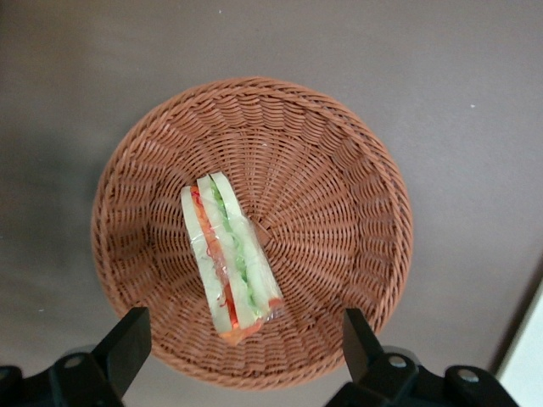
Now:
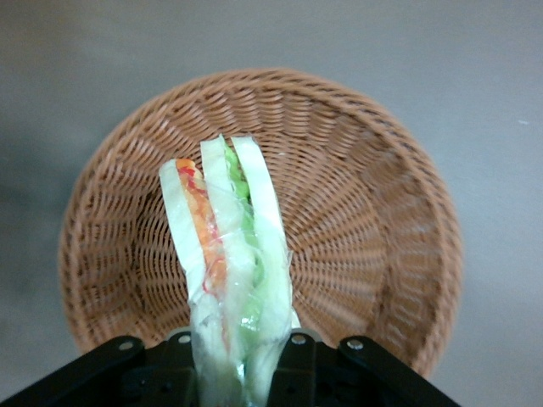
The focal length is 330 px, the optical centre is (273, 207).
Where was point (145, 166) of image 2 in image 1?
[153, 161]
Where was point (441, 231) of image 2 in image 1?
[395, 204]
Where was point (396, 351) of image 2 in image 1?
[364, 301]
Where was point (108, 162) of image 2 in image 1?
[124, 160]
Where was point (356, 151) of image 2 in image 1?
[325, 139]
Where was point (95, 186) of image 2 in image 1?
[115, 179]
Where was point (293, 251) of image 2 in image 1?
[278, 225]
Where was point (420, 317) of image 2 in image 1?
[382, 274]
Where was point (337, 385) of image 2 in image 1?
on the gripper
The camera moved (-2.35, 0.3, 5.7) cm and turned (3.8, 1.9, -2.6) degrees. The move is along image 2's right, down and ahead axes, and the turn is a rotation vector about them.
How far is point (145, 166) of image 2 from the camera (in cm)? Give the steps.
Same point in image 1: (153, 161)
Lens distortion: small
Corrected for the turn = (153, 161) rotated by (-3.8, -1.9, 2.6) degrees = (143, 177)
Disparity in y = 177 − 166 = 11 px
Pixels from centre = 177 − 207 = -30 px
Depth = (focal length × move down − pixels from centre × move ahead) ÷ disparity = (330 × 0.3 − (-30) × 5.7) ÷ 11 = (99 − (-171)) ÷ 11 = 270 ÷ 11 = 24.5 cm
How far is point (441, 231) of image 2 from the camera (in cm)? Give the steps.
Same point in image 1: (395, 204)
Lens distortion: small
Corrected for the turn = (395, 204) rotated by (-3.8, -1.9, 2.6) degrees = (382, 231)
Disparity in x = 382 − 441 = -59 px
Pixels from centre = 382 − 273 = 109 px
Depth = (focal length × move right − pixels from centre × move ahead) ÷ disparity = (330 × (-2.35) − 109 × 5.7) ÷ (-59) = (-775.5 − 621.3) ÷ (-59) = -1396.8 ÷ (-59) = 23.7 cm
